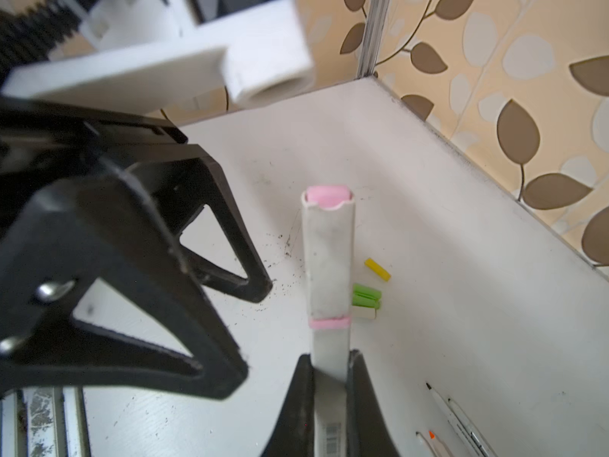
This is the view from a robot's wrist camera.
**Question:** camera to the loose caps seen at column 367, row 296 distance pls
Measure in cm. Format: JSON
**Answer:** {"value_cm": 35.5}

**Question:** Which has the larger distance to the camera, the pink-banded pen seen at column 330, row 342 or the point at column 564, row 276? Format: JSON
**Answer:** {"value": "point at column 564, row 276"}

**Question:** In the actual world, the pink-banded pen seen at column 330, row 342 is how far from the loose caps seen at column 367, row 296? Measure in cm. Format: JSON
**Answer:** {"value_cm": 28.9}

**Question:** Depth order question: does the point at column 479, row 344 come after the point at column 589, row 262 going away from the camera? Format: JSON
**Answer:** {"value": false}

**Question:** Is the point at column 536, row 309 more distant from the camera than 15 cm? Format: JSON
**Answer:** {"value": true}

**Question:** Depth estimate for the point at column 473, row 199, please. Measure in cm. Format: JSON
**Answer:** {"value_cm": 46.7}

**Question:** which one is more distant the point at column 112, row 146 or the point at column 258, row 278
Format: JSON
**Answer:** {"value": "point at column 258, row 278"}

